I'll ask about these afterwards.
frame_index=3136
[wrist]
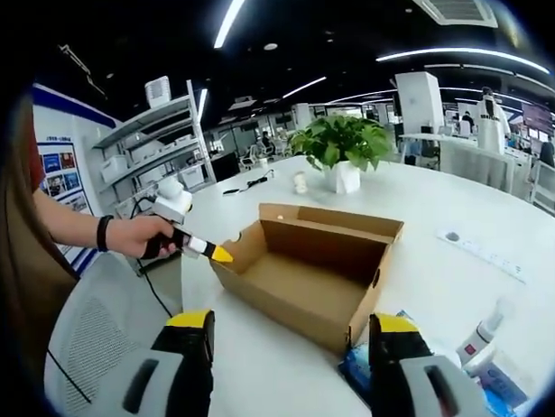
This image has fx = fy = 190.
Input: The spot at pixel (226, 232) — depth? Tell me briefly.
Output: Close to 63.8 cm.
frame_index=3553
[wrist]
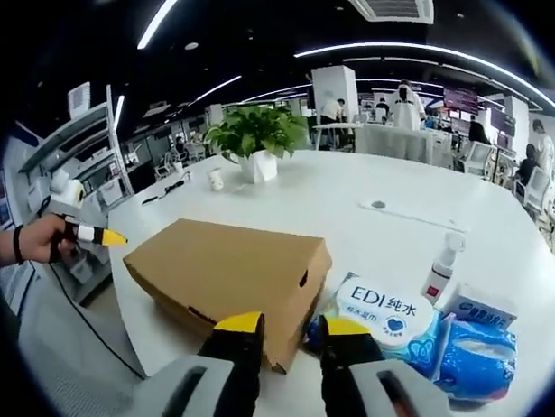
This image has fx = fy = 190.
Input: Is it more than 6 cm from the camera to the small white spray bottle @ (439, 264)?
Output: Yes
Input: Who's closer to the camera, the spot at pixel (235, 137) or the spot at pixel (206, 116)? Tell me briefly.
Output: The spot at pixel (235, 137), I think.
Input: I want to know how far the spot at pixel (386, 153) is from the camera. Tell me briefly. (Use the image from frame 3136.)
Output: Looks like 55.8 cm.
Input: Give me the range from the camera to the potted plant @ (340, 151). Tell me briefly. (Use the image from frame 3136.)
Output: 61.8 cm or so.
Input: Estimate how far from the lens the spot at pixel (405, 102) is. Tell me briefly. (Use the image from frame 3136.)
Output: The camera is 385.6 cm from the spot at pixel (405, 102).
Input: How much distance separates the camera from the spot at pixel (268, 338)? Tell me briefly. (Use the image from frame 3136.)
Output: Somewhere near 24.5 cm.
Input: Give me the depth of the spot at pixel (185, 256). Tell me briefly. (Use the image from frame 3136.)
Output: The depth is 55.2 cm.
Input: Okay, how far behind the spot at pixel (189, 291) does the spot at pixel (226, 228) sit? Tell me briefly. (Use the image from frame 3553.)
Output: 11.0 cm behind.
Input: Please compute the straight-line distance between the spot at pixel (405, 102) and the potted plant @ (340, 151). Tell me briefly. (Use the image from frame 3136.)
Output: It comes to 545.1 cm.
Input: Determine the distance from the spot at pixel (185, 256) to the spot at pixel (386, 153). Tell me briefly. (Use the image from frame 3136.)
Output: Around 75.2 cm.
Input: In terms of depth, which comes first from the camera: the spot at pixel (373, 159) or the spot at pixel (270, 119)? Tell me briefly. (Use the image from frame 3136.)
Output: Should be the spot at pixel (373, 159).
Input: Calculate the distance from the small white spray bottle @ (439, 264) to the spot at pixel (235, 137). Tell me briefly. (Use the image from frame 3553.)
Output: Somewhere around 67.1 cm.
